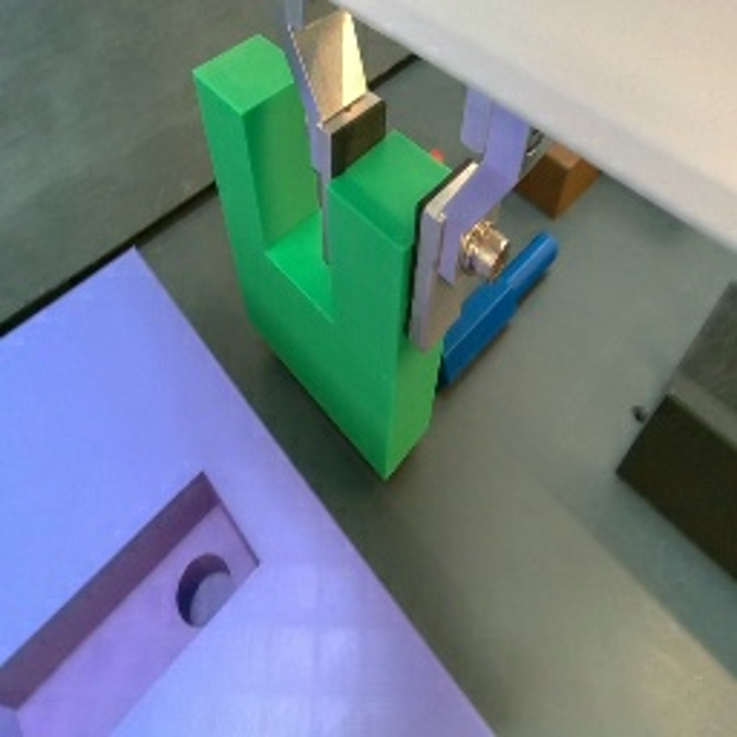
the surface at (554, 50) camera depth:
2.5in
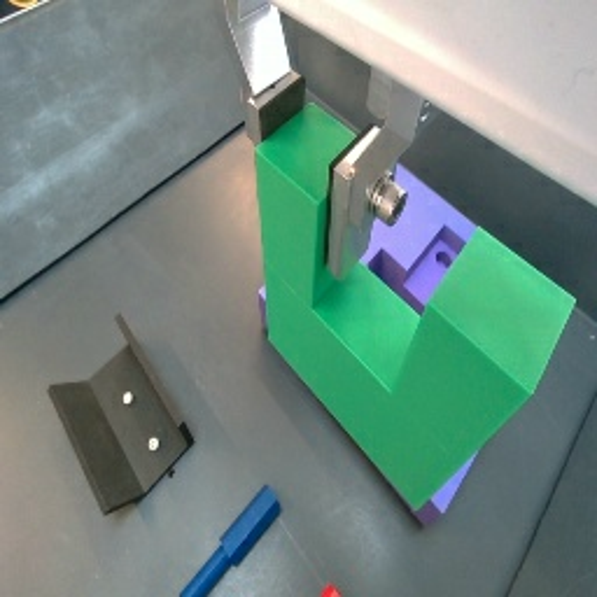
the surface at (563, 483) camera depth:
13.6in
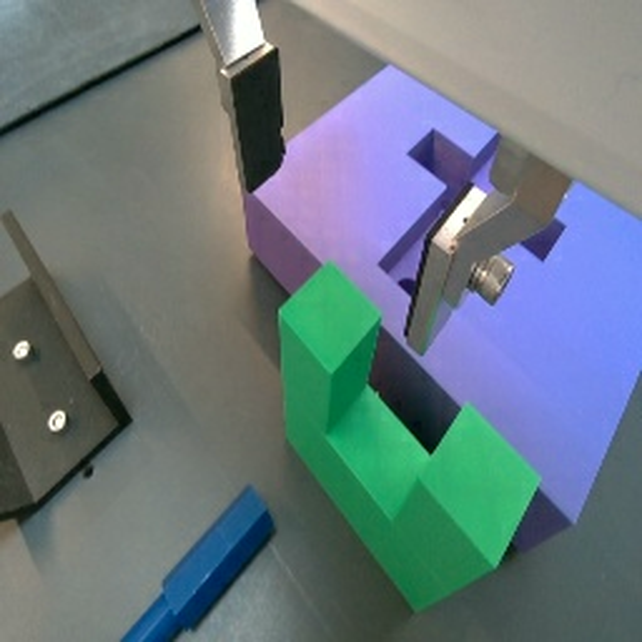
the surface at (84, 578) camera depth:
7.9in
